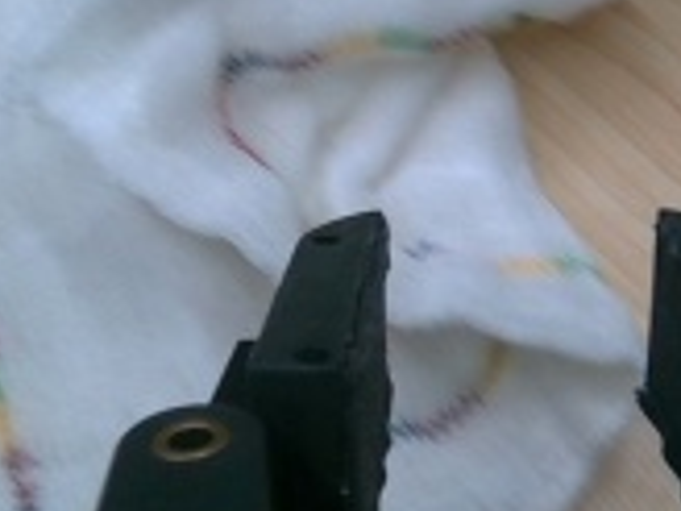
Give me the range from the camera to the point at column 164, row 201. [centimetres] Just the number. 18.9
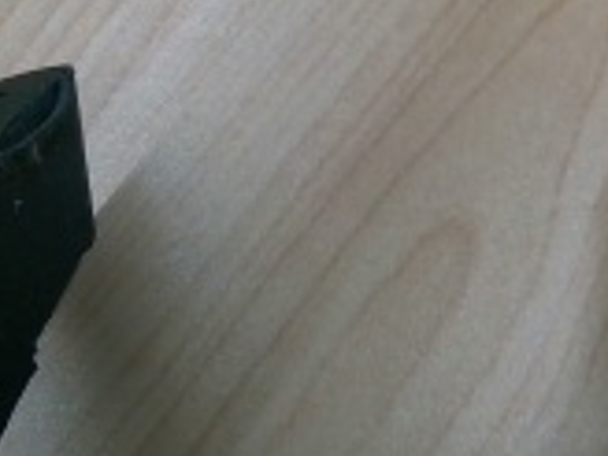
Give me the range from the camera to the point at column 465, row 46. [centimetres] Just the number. 11.0
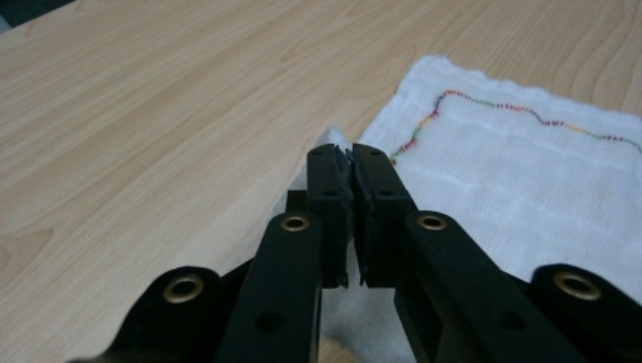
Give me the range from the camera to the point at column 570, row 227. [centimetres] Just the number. 17.5
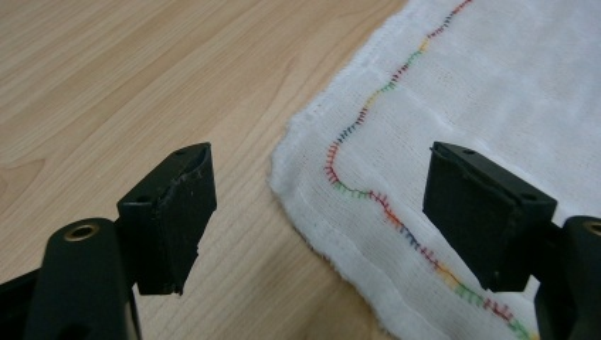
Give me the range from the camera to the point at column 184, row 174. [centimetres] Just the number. 8.3
